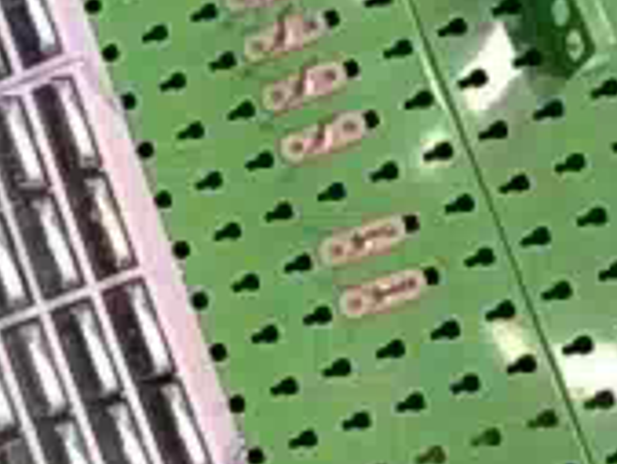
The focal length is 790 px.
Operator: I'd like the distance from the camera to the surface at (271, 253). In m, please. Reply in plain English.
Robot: The range from the camera to the surface at (271, 253) is 0.721 metres.
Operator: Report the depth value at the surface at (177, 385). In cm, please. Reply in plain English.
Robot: The surface at (177, 385) has a depth from the camera of 55.4 centimetres.
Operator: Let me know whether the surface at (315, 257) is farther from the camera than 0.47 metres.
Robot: Yes.
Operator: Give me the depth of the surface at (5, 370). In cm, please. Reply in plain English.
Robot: From the lens, the surface at (5, 370) is about 55.2 centimetres away.
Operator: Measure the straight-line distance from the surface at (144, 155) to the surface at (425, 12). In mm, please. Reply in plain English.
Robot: As the crow flies, the surface at (144, 155) to the surface at (425, 12) is 283 millimetres.
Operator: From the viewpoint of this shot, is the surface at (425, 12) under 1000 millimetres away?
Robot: Yes.
